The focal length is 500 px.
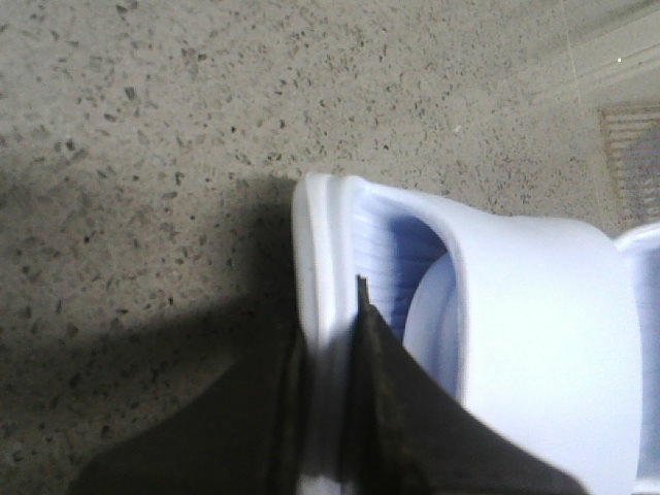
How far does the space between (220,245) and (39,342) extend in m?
0.047

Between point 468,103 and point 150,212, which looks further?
point 468,103

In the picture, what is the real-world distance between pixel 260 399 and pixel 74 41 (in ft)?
0.313

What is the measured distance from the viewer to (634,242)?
0.718 feet

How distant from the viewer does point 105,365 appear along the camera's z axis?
110 millimetres

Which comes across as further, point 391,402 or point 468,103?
point 468,103

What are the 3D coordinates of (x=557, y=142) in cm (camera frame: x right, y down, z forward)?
(13.8, -5.0, 31.0)

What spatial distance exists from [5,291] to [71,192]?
0.025 metres

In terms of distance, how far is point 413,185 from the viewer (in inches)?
7.87

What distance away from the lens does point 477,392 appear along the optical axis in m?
0.141

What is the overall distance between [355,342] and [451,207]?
6.5 cm

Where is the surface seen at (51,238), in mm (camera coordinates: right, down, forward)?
(-59, 3, 108)

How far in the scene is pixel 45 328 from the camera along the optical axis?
0.104 metres

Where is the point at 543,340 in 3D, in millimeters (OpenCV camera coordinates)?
(65, 35, 154)

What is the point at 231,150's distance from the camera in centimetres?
14.4

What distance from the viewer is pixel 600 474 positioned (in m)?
0.168

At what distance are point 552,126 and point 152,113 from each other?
0.841 feet

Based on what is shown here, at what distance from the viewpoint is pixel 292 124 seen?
16.2 cm

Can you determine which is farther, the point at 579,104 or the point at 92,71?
the point at 579,104

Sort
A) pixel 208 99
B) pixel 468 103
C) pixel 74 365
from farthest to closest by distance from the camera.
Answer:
pixel 468 103, pixel 208 99, pixel 74 365

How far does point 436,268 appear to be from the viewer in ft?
0.536

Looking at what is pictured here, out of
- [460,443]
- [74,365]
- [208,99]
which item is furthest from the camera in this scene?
[208,99]

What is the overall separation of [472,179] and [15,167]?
18.2 cm
